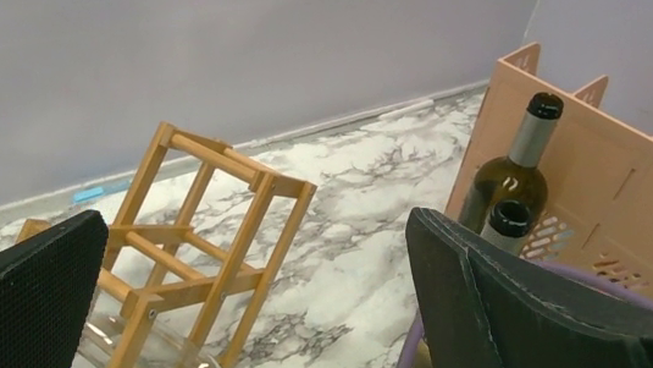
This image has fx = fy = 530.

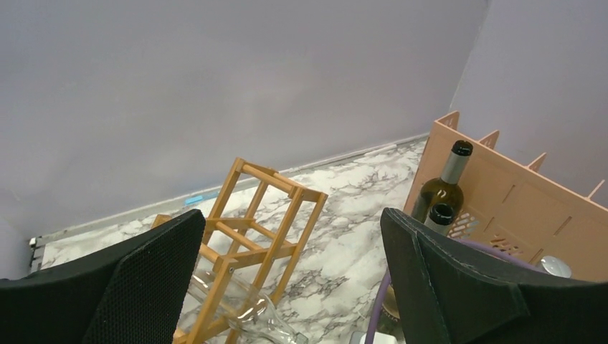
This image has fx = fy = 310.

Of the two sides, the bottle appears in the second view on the right.
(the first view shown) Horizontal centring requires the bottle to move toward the left.
